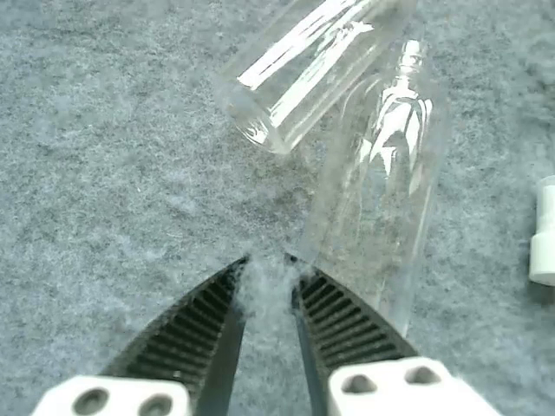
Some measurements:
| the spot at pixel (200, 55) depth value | 19 cm |
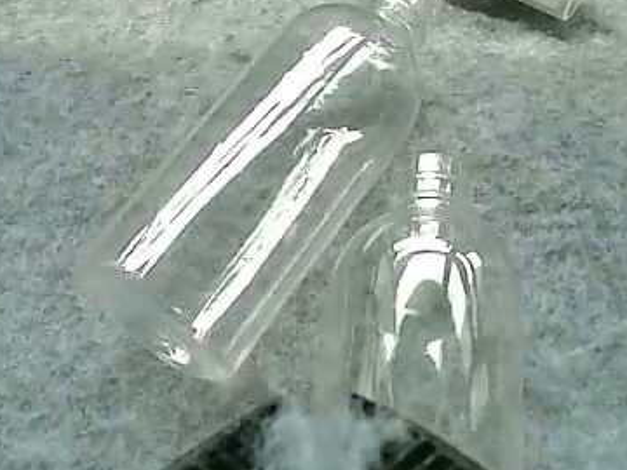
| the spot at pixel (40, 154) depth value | 22 cm |
